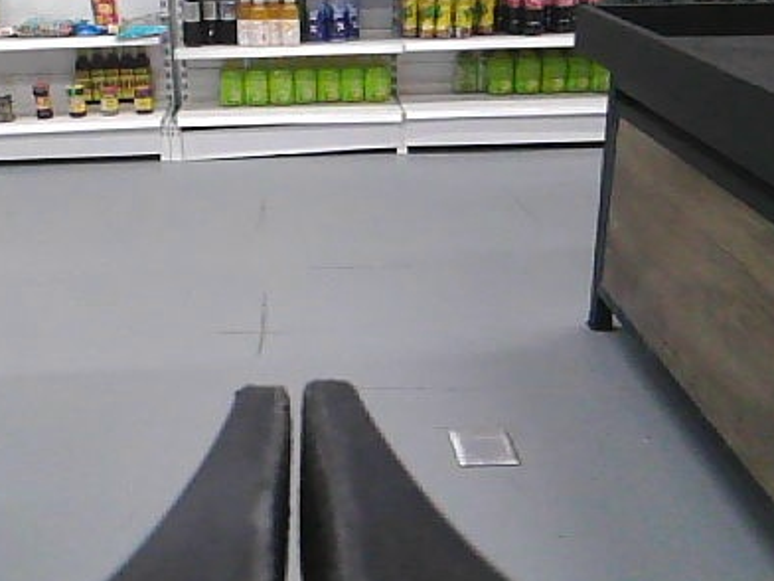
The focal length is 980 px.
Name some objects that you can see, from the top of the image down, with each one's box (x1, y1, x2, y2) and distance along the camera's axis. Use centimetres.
1. green bottle: [513, 49, 541, 95], 390.6 cm
2. green bottle: [486, 51, 515, 95], 391.4 cm
3. green bottle: [269, 65, 294, 105], 387.6 cm
4. green bottle: [219, 67, 245, 107], 389.8 cm

